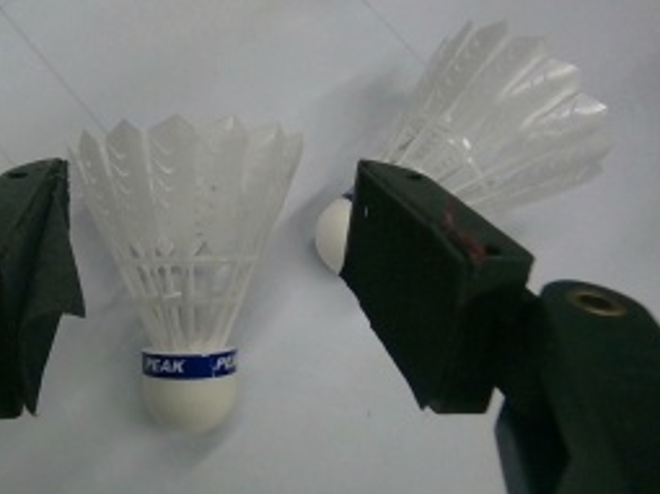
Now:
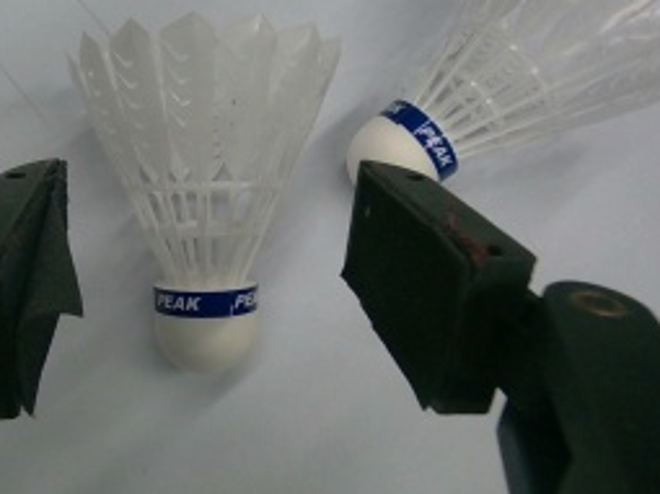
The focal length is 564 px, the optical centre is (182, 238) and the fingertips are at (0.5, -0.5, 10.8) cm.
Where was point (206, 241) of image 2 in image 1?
[189, 309]
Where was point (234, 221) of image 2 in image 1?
[214, 291]
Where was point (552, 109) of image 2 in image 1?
[489, 192]
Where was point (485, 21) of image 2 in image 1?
[427, 118]
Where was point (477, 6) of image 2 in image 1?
[420, 105]
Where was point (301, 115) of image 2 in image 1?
[271, 198]
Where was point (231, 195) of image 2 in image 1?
[211, 268]
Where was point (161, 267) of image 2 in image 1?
[149, 334]
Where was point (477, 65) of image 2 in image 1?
[424, 153]
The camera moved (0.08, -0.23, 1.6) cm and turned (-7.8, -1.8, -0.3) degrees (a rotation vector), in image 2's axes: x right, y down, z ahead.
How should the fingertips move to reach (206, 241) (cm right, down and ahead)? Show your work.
In image 1: (189, 309)
Lens distortion: small
Corrected for the turn = (189, 309) rotated by (7.8, 1.8, 0.3) degrees = (206, 232)
Shift in y = 232 - 241 = -9 px, too small to triangulate
Depth ≈ 12.5 cm
Right of the camera = (x - centre x) · depth / focal length = (206 - 182) · 12.5 / 564 = 0.5 cm
Down from the camera = (y - centre y) · depth / focal length = (241 - 238) · 12.5 / 564 = 0.1 cm
From the fingertips = (right, down, depth) - fingertips = (0.5, 0.1, 12.5) - (0.5, -0.5, 10.8) = (0.0, 0.6, 1.7) cm
Would closing now pinch that exact spot? maybe
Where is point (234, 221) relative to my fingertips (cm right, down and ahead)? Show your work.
In image 1: (214, 291)
Lens distortion: small
Corrected for the turn = (214, 291) rotated by (7.8, 1.8, 0.3) degrees = (232, 214)
Shift in y = 214 - 221 = -7 px, too small to triangulate
Depth ≈ 12.4 cm
Right of the camera = (x - centre x) · depth / focal length = (234 - 182) · 12.4 / 564 = 1.1 cm
Down from the camera = (y - centre y) · depth / focal length = (221 - 238) · 12.4 / 564 = -0.4 cm
From the fingertips = (right, down, depth) - fingertips = (1.1, -0.4, 12.4) - (0.5, -0.5, 10.8) = (0.6, 0.1, 1.6) cm
Would closing now pinch that exact spot? no
